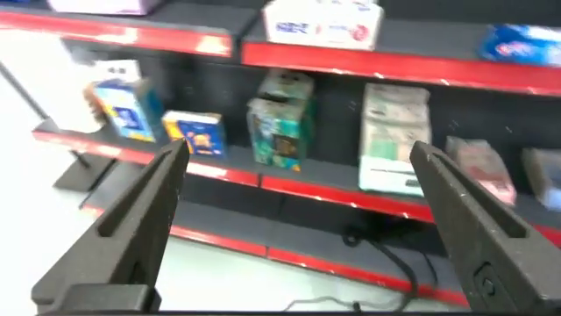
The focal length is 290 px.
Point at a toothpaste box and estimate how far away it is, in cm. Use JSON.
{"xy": [194, 126], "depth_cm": 79.1}
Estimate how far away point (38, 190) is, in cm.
144.2
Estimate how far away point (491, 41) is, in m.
0.447
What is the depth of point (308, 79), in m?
0.769
